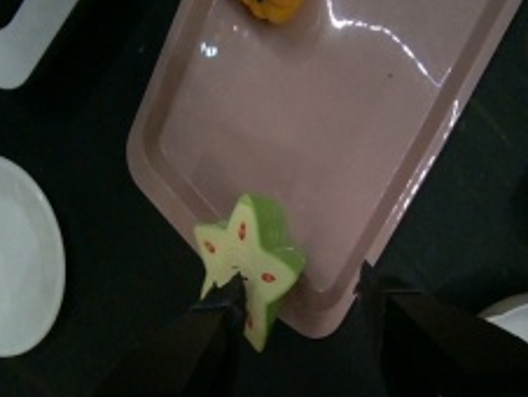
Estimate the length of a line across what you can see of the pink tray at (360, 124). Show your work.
True size ≈ 15.1 cm
Edge pixels: (181, 7), (439, 148)
Size in the image = √((439 − 181)² + (148 − 7)²) = 294 px
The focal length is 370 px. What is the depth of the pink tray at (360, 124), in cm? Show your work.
Distance from the camera = focal length × true size ÷ size in the image = 370 × 15.1 ÷ 294 = 19.0 cm
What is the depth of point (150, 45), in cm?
21.0
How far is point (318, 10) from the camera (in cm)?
19.9
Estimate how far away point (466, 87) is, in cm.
19.5
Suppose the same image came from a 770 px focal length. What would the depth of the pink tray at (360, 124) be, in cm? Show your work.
Distance from the camera = focal length × true size ÷ size in the image = 770 × 15.1 ÷ 294 = 39.5 cm
